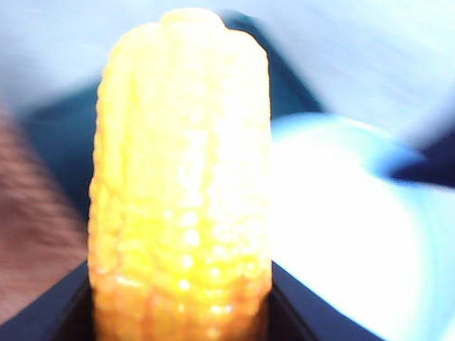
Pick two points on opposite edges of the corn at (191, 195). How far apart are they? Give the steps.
Real size: about 4.2 cm
Edge pixels: (89, 195), (267, 195)
Size in pixels = 267 - 89 = 178 px
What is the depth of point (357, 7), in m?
0.52
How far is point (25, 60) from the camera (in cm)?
35.7
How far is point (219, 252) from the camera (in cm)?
8.5
